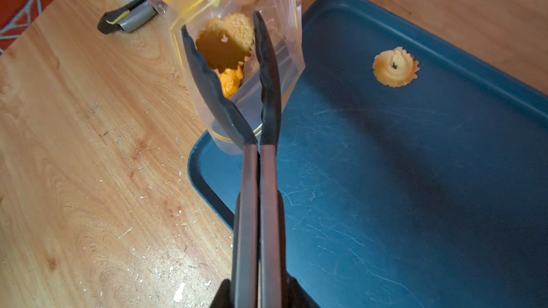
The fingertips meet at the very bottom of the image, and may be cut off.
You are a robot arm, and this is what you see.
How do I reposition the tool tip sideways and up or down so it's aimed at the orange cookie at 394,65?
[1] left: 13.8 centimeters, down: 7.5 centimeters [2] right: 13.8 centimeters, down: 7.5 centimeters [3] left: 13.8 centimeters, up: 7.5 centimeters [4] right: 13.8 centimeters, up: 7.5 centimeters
4
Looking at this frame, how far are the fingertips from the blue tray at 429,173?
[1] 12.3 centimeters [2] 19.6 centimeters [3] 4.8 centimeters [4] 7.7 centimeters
2
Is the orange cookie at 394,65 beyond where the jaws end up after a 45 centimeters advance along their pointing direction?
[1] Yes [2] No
2
